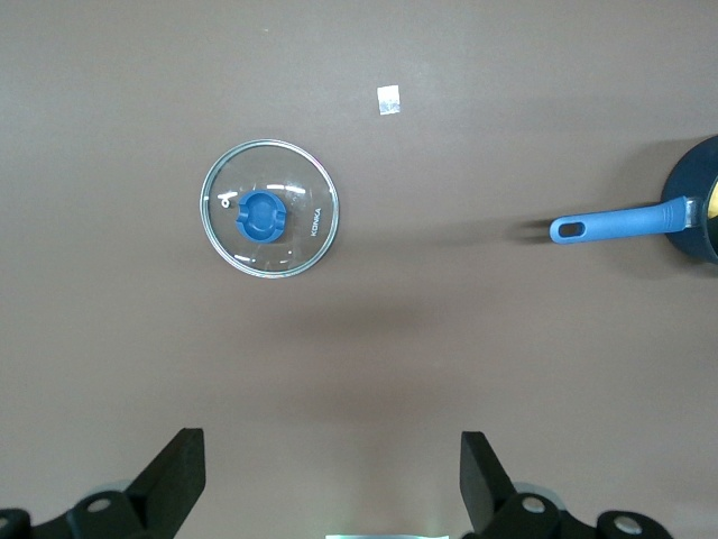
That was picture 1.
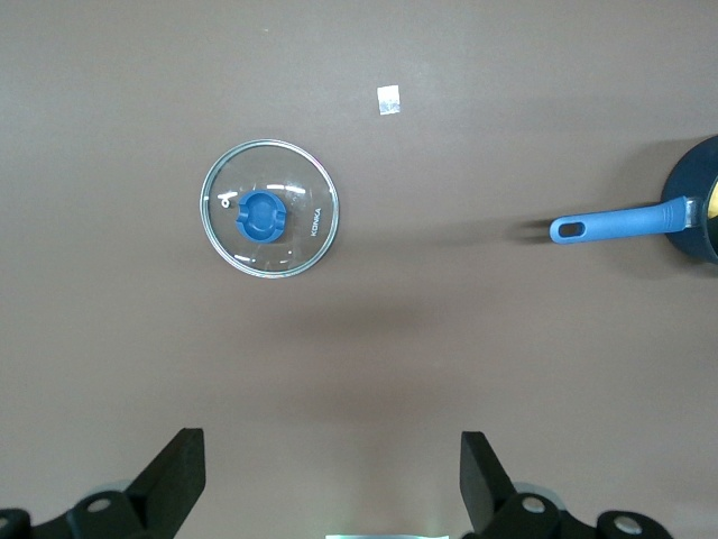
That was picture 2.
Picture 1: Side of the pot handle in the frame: right.
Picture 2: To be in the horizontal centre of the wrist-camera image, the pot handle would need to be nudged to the left.
